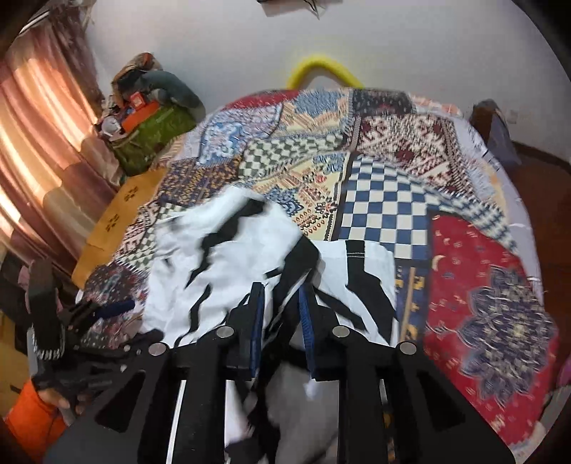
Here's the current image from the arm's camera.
Kindly provide the distance between the spot at pixel column 234, row 275 and the garment at column 232, row 257. 1.5 cm
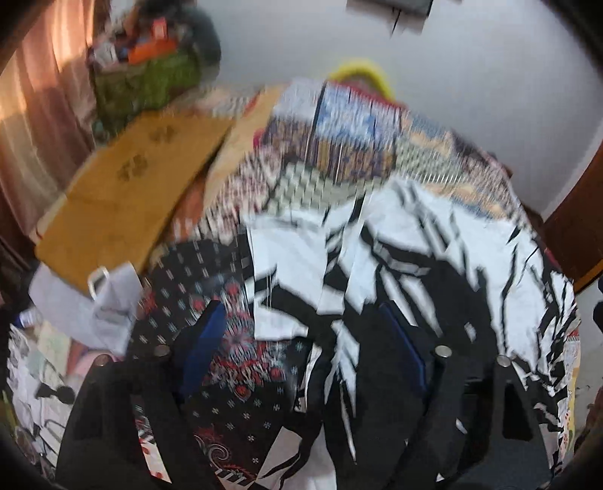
Kindly provide the distance between the pale folded cloth at column 109, row 312 and the spot at pixel column 225, row 242. 19.8 cm
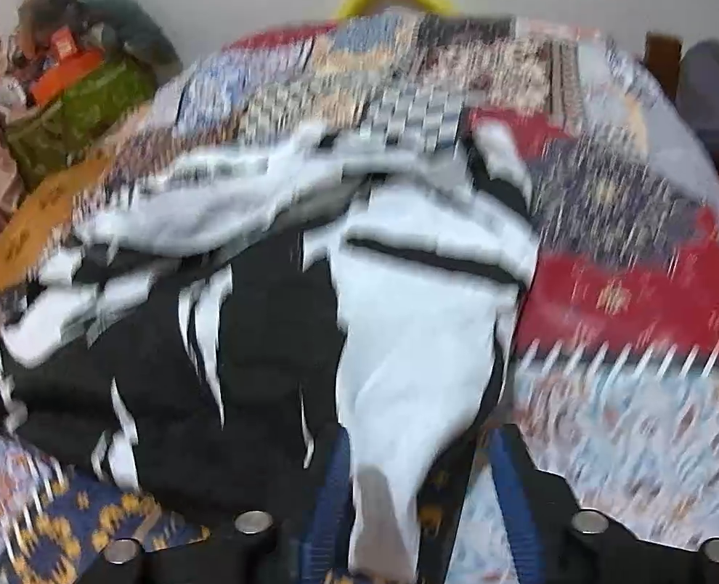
Kindly provide the distance between the spot at pixel column 635, row 219 and the bedspread at column 634, row 400. 10.0 cm
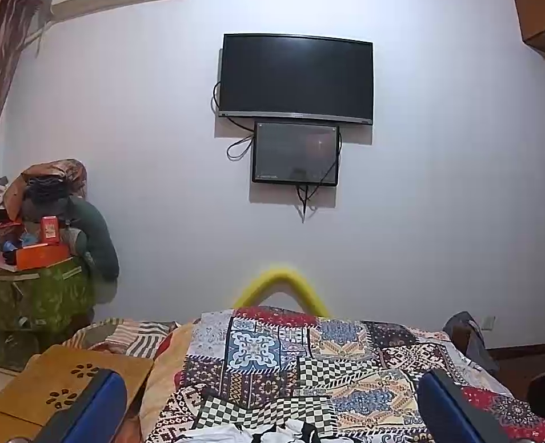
Kindly provide the distance between the wooden lap tray at column 65, row 390 and the spot at pixel column 461, row 342. 126.8 cm
